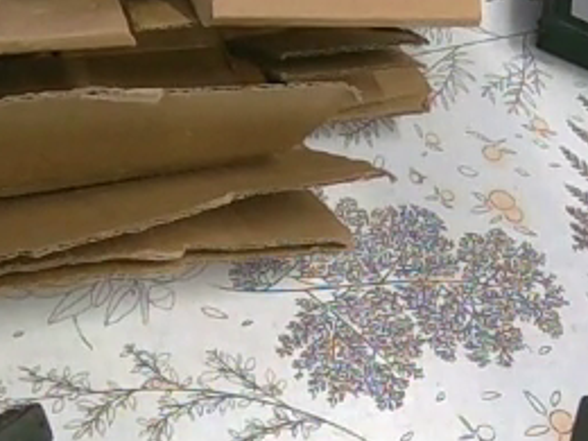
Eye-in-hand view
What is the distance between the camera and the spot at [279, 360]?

31.8 centimeters

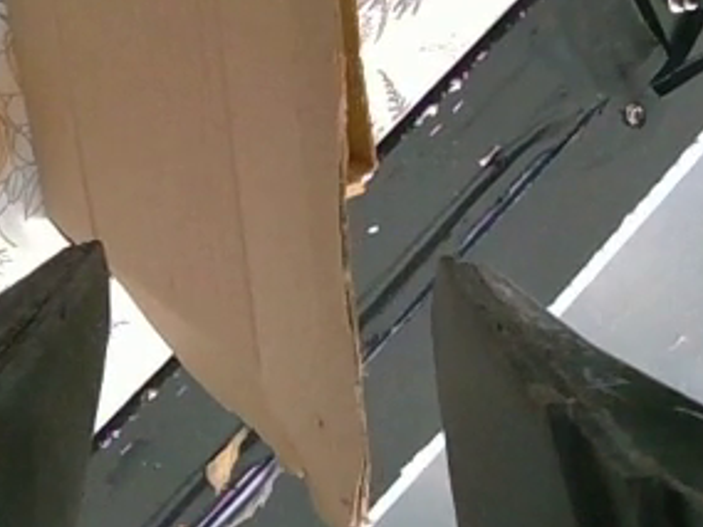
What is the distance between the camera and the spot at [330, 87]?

16.4 centimeters

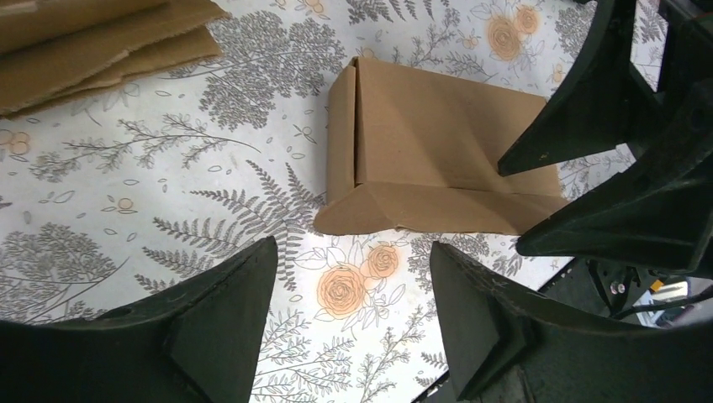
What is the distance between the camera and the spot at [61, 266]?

21.4 centimeters

